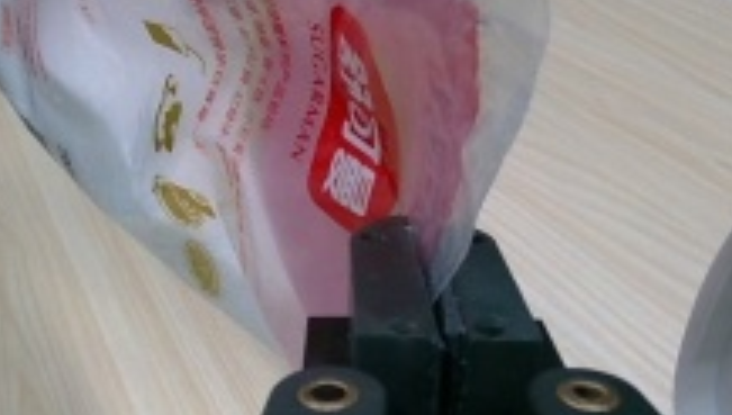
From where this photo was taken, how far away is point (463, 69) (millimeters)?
98
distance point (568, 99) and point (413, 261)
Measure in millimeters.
386
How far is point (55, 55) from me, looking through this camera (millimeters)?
185
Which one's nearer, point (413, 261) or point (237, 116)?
point (413, 261)
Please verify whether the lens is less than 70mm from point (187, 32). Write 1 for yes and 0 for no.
0
